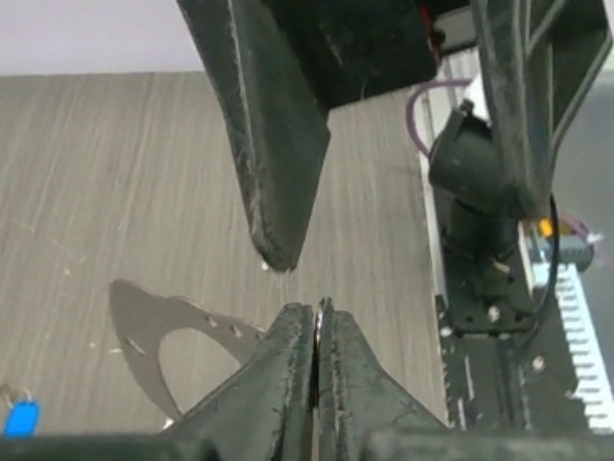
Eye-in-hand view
Question: Compared with point (269, 151), is point (431, 254) farther from the camera? (Y/N)
Answer: Y

Question: Please tell me the depth of point (441, 351) as seen from the camera. (Unit: m)
Answer: 0.589 meters

Question: Determine the distance from point (396, 426) to point (533, 35). (Unit: m)
Answer: 0.112 meters

Question: Estimate the depth separation of point (533, 35) relative to point (326, 396). (Unit: m)
Answer: 0.068 meters

Question: Find the distance between point (396, 426) and the camera. (Unit: m)
Answer: 0.083 meters

Question: How far does point (519, 132) lie from the point of view of this shot, in m?
Answer: 0.149 meters

